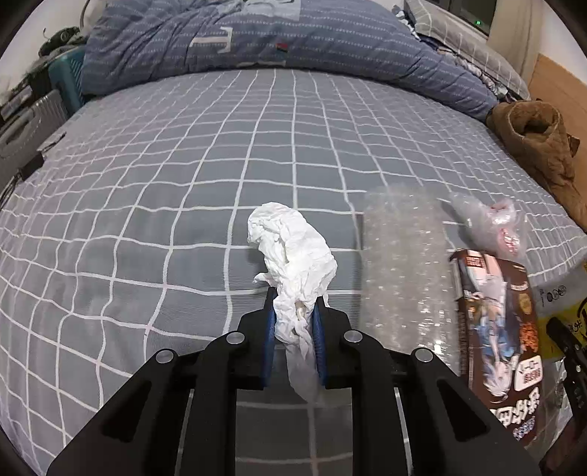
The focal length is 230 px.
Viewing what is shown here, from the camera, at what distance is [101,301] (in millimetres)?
124

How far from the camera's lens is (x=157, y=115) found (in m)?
0.33

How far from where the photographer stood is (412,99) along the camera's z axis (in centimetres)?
51.5

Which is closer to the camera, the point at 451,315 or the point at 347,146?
the point at 451,315

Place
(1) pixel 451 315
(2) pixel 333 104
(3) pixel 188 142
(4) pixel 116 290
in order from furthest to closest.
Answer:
1. (2) pixel 333 104
2. (3) pixel 188 142
3. (4) pixel 116 290
4. (1) pixel 451 315

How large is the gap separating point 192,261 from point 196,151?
153 millimetres

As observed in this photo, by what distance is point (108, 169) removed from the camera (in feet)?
0.71

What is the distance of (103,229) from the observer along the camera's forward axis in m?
0.16

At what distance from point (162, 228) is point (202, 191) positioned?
5.2 centimetres

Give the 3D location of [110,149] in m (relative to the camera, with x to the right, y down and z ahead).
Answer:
(-0.280, -0.137, 0.251)

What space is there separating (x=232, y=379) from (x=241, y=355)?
0.01m

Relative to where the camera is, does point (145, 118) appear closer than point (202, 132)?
No

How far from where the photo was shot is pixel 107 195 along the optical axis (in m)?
0.19

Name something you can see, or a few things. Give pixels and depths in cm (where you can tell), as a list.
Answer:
- bed (144, 203): 18.2 cm
- clear plastic bag (489, 222)
- crumpled white tissue (290, 252): 12.2 cm

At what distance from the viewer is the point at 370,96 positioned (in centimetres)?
45.8

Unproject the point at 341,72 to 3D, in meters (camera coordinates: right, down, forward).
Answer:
(0.145, -0.496, 0.552)

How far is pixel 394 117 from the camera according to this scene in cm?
38.4

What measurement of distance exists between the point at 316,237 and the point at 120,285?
147mm
